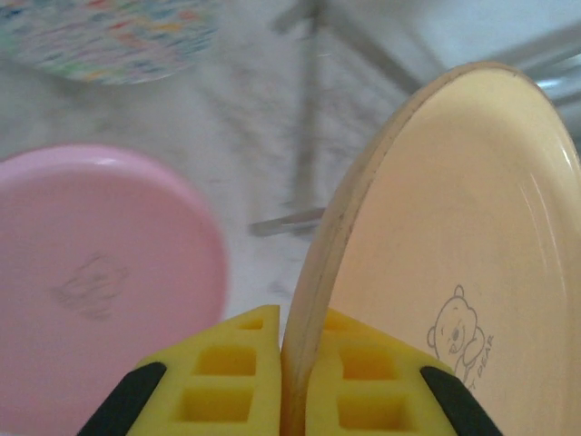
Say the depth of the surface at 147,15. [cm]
That's 30.8 cm.

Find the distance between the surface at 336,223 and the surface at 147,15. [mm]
That's roughly 323 mm.

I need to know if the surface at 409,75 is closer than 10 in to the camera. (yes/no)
No.

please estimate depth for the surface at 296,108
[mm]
It's about 444 mm away.

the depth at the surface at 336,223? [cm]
Estimated at 7.4 cm.

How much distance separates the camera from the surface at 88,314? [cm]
The camera is 25.1 cm from the surface at 88,314.

